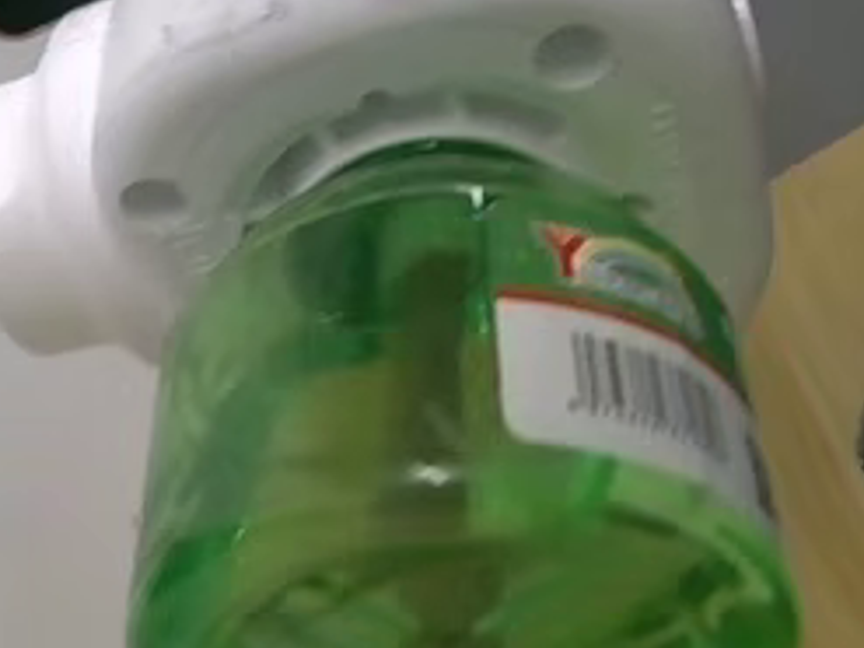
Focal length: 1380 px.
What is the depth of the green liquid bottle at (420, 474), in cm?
8.7
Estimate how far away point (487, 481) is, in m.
0.077
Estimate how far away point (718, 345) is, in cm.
9.2
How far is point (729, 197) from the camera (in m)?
0.110
